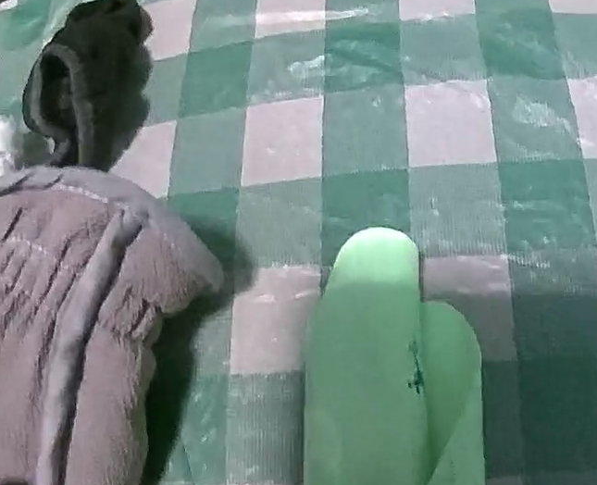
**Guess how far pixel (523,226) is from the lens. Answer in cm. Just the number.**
17.2

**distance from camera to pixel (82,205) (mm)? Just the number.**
144

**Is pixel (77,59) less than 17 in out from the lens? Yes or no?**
yes

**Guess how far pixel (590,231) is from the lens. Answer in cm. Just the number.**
16.5

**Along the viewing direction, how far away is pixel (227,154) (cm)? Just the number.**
21.3

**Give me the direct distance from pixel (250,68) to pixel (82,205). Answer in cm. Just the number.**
10.7

